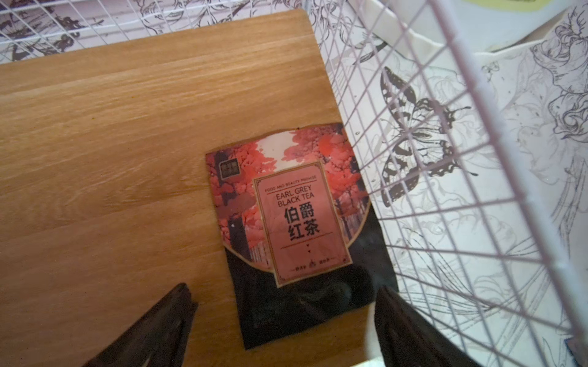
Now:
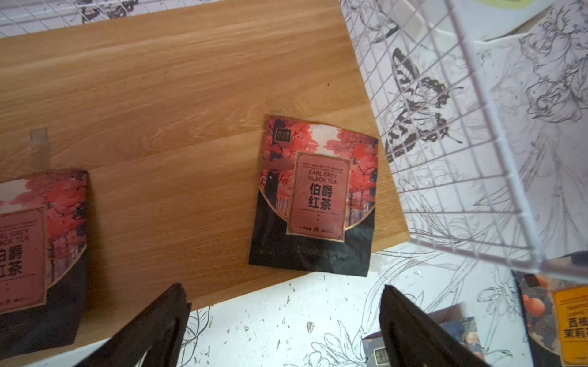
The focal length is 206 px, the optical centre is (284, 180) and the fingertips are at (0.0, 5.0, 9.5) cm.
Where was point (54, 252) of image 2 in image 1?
out of view
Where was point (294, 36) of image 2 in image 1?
[257, 71]
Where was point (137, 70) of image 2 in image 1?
[59, 117]
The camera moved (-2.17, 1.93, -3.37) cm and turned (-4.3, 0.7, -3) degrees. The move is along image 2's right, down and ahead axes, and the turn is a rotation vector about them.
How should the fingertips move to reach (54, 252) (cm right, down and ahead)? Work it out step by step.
Same point in image 1: out of view, so can't triangulate
Depth ≈ 11.1 cm
Right of the camera ≈ -12.4 cm
Down from the camera ≈ 3.7 cm
Offset = (right, down, depth) − fingertips = (-12.4, 3.7, 11.1) − (0.0, 5.0, 9.5) = (-12.4, -1.3, 1.6) cm
Between the fingers? no
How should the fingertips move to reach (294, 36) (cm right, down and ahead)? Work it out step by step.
Same point in image 1: (257, 71)
Lens distortion: small
With the camera's turn undone = (257, 71) rotated by (4.3, -0.7, 3) degrees = (260, 49)
Shift in x = 260 − 294 = -34 px
Pixels from centre = 260 − 284 = -24 px
Depth = (focal length × move right − pixels from centre × move ahead) ÷ shift = (206 × (-2.17) − (-24) × (-3.37)) ÷ (-34) = (-447.02 − 80.88) ÷ (-34) = -527.9 ÷ (-34) = 15.5 cm
Right of the camera ≈ 0.8 cm
Down from the camera ≈ -10.1 cm
Offset = (right, down, depth) − fingertips = (0.8, -10.1, 15.5) − (0.0, 5.0, 9.5) = (0.8, -15.1, 6.0) cm
Between the fingers? no
